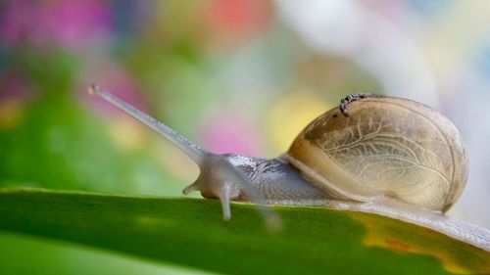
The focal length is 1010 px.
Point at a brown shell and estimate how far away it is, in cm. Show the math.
Position in the image: (385, 154)
Endpoints: (293, 142), (467, 163)
Apparent size = √((467 - 293)² + (163 - 142)²) = 175 px
True size ≈ 1.4 cm
Distance = focal length × true size / apparent size = 1010 × 1.4 / 175 = 8.1 cm
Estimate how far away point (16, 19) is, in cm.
12.0
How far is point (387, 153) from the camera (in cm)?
8.1
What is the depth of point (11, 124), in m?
0.103
